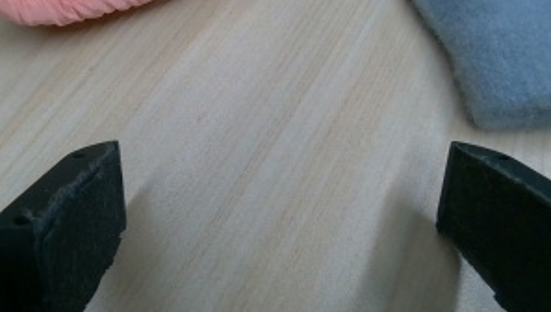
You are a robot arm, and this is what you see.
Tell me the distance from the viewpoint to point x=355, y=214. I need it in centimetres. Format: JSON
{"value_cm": 10.7}
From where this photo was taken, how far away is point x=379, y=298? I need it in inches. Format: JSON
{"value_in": 3.9}
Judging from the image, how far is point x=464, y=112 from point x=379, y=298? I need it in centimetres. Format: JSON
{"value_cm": 6.2}
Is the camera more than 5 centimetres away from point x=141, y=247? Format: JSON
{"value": true}
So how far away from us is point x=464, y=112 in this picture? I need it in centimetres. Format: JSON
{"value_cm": 12.4}
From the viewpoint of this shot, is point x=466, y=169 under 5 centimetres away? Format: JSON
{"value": false}
